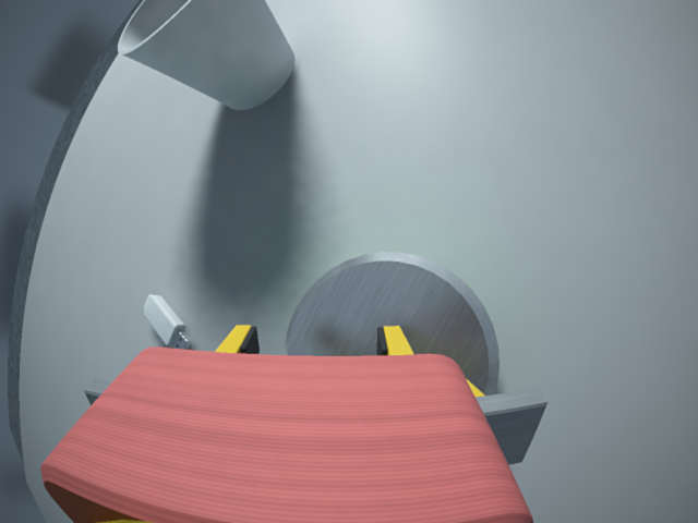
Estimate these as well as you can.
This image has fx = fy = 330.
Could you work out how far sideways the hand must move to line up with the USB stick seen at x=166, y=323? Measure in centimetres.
Should be 10.8 cm to the left.
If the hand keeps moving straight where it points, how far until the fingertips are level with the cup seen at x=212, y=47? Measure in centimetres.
Roughly 7.4 cm ahead of the tips.
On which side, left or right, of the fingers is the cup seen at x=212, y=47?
Confirmed: left.
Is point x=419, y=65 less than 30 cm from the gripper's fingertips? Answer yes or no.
Yes.
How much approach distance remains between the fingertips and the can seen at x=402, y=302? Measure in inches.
Around 0.5 in to go.
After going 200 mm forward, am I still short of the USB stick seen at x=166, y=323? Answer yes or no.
No.
